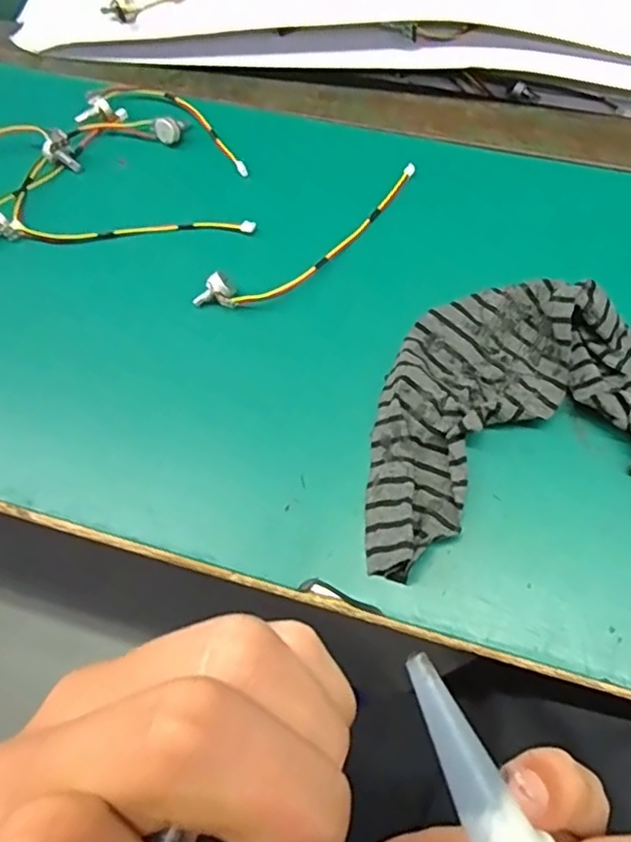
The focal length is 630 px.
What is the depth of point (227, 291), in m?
0.376
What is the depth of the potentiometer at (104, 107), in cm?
44.0
